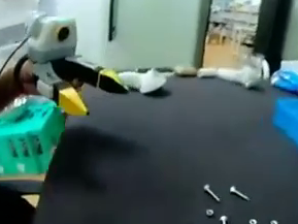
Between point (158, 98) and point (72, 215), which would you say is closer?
point (72, 215)

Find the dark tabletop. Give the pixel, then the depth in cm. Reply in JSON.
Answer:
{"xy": [125, 163], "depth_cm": 29.8}

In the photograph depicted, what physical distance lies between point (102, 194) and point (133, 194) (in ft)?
0.125

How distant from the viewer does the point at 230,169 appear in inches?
10.91

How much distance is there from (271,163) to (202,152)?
0.356 ft

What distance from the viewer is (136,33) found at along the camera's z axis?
1.679m

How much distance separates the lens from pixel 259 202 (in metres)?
0.220

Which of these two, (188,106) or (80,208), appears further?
(188,106)

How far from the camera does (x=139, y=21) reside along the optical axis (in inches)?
64.33

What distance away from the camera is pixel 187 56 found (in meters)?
1.750

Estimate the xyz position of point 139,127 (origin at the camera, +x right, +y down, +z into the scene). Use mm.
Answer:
(-16, 27, 382)

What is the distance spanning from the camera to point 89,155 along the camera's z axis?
31.5 centimetres

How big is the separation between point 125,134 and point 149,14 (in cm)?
148.0

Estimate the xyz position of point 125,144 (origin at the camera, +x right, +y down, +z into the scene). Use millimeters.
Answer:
(-38, 50, 337)

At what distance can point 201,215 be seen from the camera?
213mm

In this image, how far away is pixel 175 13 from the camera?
159.0cm

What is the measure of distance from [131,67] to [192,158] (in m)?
1.574

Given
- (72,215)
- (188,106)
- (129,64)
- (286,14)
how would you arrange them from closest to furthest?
(72,215) → (188,106) → (286,14) → (129,64)
